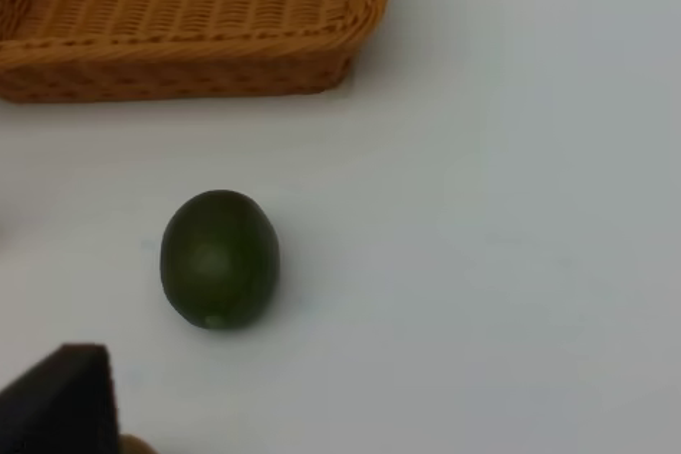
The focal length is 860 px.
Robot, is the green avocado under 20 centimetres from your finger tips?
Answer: no
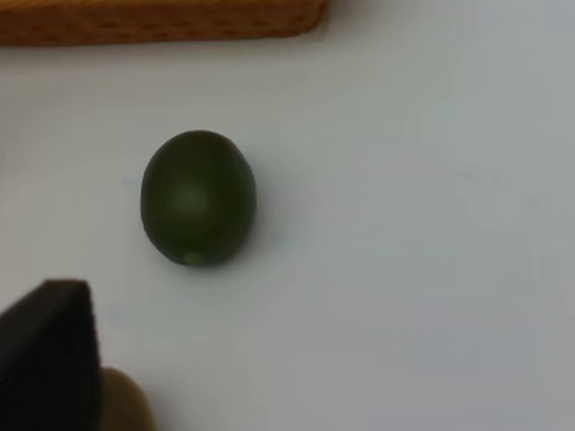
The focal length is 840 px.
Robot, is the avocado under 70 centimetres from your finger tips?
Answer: yes
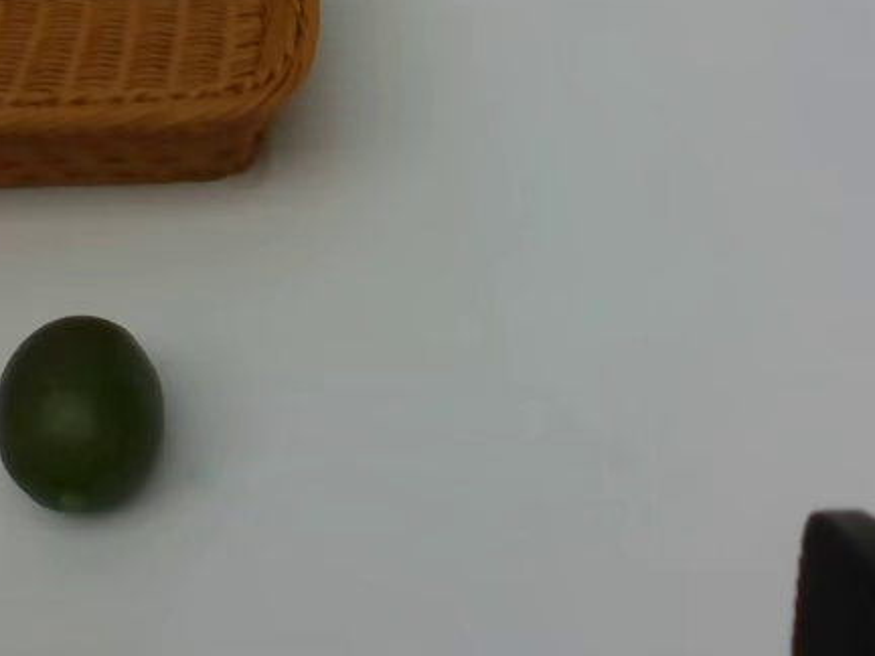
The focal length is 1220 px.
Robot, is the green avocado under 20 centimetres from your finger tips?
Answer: no
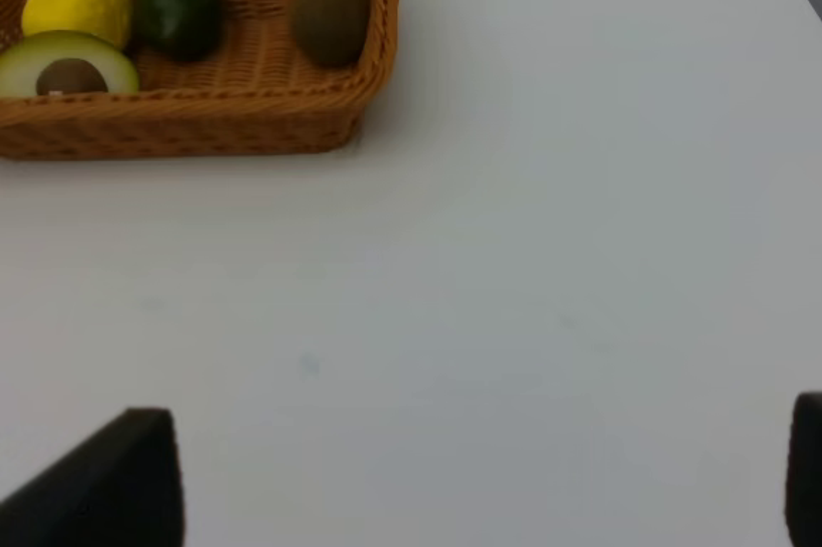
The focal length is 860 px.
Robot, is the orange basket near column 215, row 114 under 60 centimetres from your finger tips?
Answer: yes
